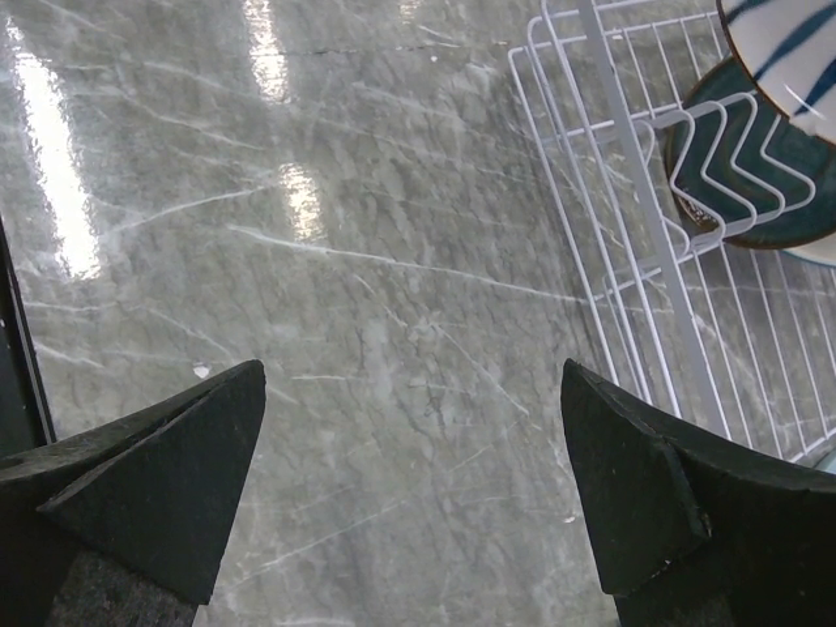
How far sideways must you move the gripper to be aligned with the plate located at (x=805, y=153)? I need it in cm. Digits only. Count right as positive.
Answer:
24.8
What is the distance between the camera and the plate located at (x=805, y=153)? I need it in cm. Digits only.
Answer:
32.9
